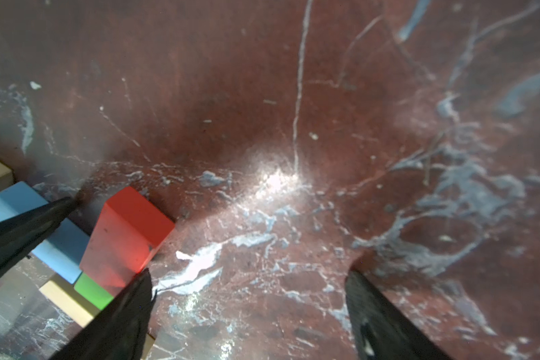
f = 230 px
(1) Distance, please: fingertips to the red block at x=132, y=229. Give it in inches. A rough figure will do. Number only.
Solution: 2
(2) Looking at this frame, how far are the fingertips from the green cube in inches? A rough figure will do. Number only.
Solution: 4
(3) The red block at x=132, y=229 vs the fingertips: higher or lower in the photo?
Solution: higher
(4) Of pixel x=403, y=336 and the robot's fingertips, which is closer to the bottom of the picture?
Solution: pixel x=403, y=336
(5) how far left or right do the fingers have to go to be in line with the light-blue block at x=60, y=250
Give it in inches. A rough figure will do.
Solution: left: 4
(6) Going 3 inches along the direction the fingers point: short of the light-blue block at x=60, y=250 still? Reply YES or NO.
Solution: NO
